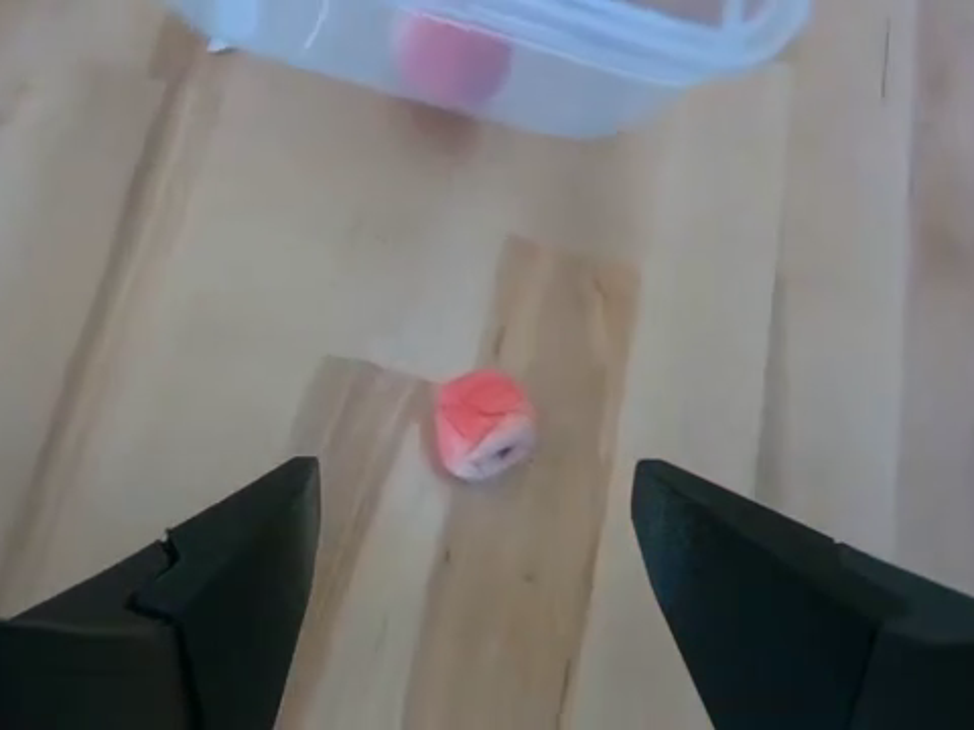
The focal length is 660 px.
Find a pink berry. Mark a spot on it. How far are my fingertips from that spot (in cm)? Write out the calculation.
Where the fingertips would meet: at (480, 486), depth ≈ 11.0 cm
Pink berry: at (485, 424), depth ≈ 15.8 cm
Forward = object depth - fingertip depth = 15.8 - 11.0 = 4.8 cm
Right of the fingertips ≈ 0.6 cm
Down from the fingertips ≈ -0.6 cm
Total distance = √(forward² + right² + down²) = √(4.8² + 0.6² + (-0.6)²) = 4.9 cm
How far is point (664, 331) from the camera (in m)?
0.196
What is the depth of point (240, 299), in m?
0.176
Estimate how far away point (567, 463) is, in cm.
18.2
